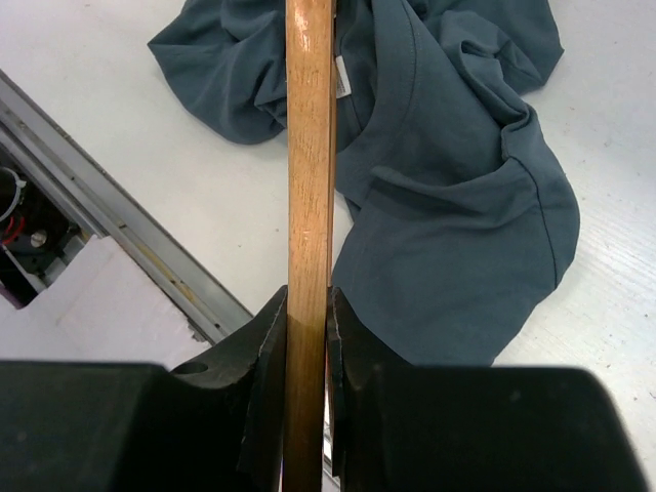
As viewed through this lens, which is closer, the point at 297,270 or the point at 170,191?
the point at 297,270

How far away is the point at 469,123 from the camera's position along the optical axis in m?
0.282

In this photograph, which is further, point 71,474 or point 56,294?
point 56,294

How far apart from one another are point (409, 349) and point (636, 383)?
0.151 metres

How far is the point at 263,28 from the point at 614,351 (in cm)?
37.3

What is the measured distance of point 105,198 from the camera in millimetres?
431

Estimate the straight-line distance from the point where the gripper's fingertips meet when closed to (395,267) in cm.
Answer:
17.0

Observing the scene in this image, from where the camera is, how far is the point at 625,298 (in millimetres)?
280

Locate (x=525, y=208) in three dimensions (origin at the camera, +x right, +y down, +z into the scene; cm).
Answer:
(13.1, -2.9, 26.5)

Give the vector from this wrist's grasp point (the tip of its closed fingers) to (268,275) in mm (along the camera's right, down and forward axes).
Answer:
(-46, 4, 203)

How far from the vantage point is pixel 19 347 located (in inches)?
15.76

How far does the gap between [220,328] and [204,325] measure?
17 millimetres

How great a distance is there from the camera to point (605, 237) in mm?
293

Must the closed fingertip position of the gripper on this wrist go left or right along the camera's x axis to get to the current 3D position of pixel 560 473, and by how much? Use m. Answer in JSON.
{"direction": "right", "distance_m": 0.023}

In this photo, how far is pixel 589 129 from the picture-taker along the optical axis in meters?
0.315

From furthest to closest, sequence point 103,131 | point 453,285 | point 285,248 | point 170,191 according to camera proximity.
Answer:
point 103,131 → point 170,191 → point 285,248 → point 453,285

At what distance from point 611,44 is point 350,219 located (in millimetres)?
259

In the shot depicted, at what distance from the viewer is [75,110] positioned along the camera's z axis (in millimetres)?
464

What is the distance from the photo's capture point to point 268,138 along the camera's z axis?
0.384 meters

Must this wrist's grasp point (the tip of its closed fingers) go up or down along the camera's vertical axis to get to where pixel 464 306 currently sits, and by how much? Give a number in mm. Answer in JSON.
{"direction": "down", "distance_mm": 23}

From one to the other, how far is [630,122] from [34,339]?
0.570m

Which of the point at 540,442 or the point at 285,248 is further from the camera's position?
the point at 285,248

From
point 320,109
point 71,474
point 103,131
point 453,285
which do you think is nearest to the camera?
point 71,474

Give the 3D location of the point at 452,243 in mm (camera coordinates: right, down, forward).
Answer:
(90, -6, 291)

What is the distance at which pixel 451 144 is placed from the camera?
0.285 meters

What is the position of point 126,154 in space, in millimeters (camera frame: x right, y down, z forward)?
(-217, -105, 428)

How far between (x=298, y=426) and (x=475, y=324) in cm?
20.8
